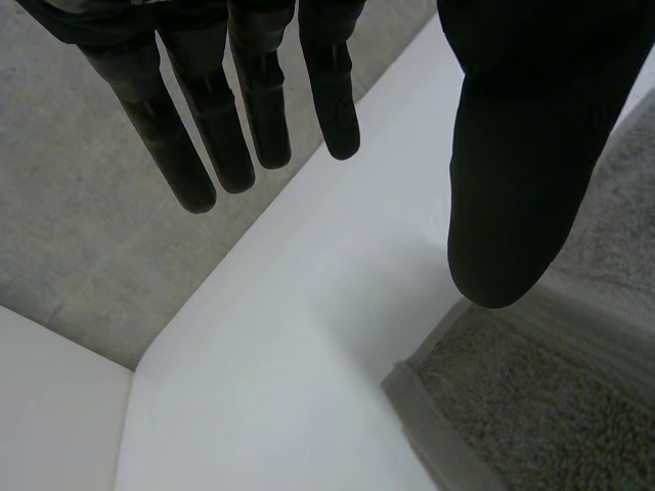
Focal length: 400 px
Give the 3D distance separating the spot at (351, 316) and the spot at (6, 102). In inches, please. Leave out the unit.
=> 19.8
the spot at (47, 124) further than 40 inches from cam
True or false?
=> False.
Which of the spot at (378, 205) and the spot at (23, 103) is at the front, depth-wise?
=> spot at (378, 205)
